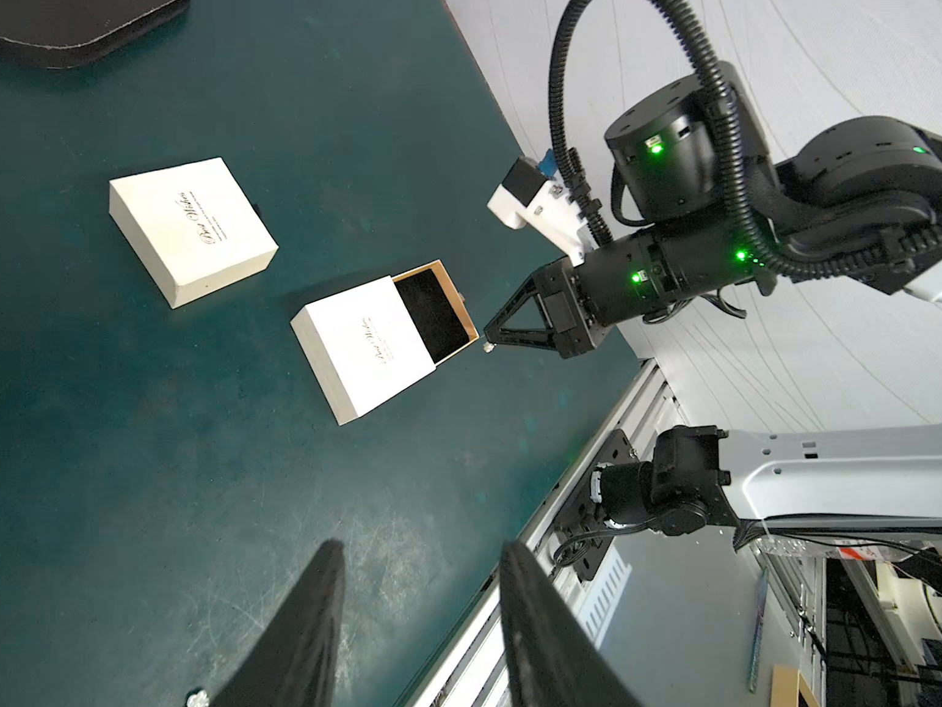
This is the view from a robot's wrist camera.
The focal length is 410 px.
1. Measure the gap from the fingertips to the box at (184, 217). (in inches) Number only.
11.0
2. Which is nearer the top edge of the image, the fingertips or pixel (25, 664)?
the fingertips
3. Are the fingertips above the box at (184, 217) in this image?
no
